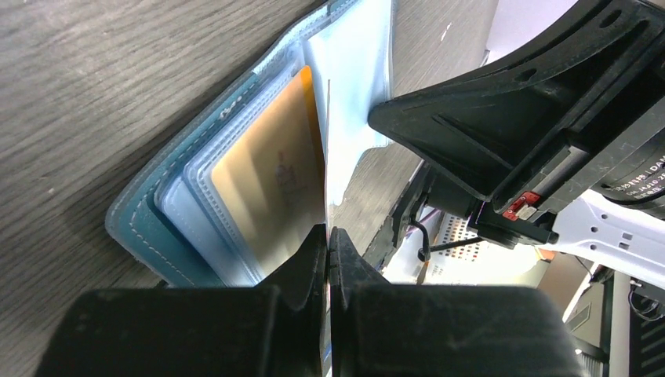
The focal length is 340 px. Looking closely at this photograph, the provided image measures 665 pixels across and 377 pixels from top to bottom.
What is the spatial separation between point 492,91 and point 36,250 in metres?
0.172

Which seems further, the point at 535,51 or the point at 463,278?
the point at 463,278

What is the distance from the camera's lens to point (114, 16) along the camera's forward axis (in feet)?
0.223

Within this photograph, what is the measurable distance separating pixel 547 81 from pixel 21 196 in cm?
18.1

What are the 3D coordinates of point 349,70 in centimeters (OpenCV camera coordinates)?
(0.8, -5.4, 15.3)

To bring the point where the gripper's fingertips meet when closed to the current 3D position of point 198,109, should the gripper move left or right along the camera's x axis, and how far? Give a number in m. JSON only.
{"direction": "left", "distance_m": 0.035}

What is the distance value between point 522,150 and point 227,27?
14.9cm

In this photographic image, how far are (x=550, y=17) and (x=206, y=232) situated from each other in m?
0.615

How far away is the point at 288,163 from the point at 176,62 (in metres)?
0.052

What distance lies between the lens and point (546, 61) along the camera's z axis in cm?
14.7

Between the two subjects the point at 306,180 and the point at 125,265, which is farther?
the point at 306,180

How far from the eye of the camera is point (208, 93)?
0.095 meters

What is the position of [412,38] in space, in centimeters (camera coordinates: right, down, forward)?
(5.5, -10.2, 22.9)

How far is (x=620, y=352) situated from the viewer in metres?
3.728

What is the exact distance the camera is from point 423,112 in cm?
17.9

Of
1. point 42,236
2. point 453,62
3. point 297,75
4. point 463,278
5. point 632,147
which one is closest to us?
point 42,236

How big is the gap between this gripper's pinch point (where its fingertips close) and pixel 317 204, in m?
0.016

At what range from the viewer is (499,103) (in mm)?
163

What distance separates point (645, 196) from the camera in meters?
0.159

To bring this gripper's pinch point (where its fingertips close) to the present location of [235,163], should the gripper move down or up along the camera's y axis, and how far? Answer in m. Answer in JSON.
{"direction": "up", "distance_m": 0.026}

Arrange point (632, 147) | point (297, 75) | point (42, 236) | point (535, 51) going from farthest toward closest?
point (535, 51) → point (632, 147) → point (297, 75) → point (42, 236)

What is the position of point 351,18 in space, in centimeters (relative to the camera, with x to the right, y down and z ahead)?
(0.8, -7.1, 14.1)

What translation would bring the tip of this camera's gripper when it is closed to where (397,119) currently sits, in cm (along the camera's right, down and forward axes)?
(3.9, -5.7, 3.8)

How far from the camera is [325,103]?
0.455 ft

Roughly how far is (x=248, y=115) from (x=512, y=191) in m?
0.139

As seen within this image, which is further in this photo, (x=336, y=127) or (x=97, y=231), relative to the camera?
(x=336, y=127)

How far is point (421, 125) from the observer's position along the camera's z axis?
185mm
